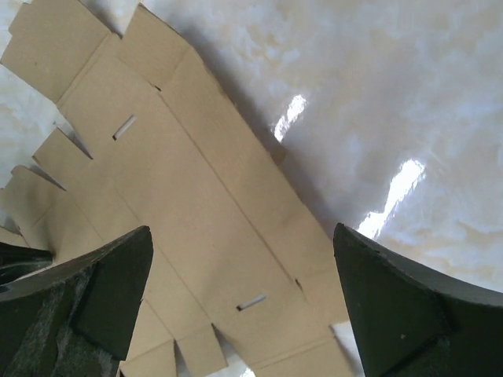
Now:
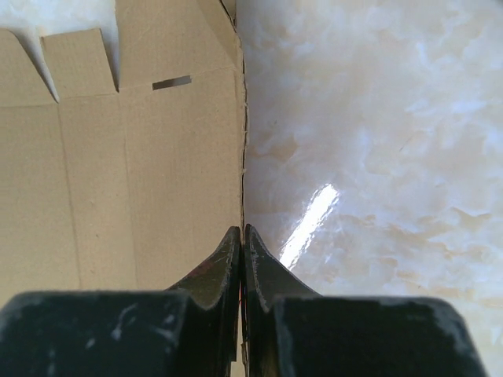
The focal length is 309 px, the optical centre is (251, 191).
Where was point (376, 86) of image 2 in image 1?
[369, 91]
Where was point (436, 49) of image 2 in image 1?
[440, 48]
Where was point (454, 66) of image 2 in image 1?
[463, 66]
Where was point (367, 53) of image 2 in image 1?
[358, 56]
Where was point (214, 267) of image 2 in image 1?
on the gripper
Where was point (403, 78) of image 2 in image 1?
[399, 82]
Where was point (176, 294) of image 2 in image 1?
on the gripper
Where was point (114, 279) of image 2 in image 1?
hidden
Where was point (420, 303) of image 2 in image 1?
on the gripper
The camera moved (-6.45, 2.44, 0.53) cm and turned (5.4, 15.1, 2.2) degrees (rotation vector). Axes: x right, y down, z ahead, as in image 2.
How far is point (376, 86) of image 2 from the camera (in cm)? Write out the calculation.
In image 1: (369, 91)
Lens distortion: small
Corrected for the turn = (369, 91) rotated by (-5.4, -15.1, -2.2) degrees = (278, 125)
Disparity in x = 278 − 376 = -98 px
Pixels from centre = 278 − 251 = 27 px
Depth = (focal length × move right − pixels from centre × move ahead) ÷ disparity = (309 × (-6.45) − 27 × 0.53) ÷ (-98) = (-1993.05 − 14.31) ÷ (-98) = -2007.36 ÷ (-98) = 20.5 cm
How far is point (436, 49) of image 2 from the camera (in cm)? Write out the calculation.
In image 1: (440, 48)
Lens distortion: small
Corrected for the turn = (440, 48) rotated by (-5.4, -15.1, -2.2) degrees = (333, 90)
Disparity in x = 333 − 436 = -103 px
Pixels from centre = 333 − 251 = 82 px
Depth = (focal length × move right − pixels from centre × move ahead) ÷ disparity = (309 × (-6.45) − 82 × 0.53) ÷ (-103) = (-1993.05 − 43.46) ÷ (-103) = -2036.51 ÷ (-103) = 19.8 cm
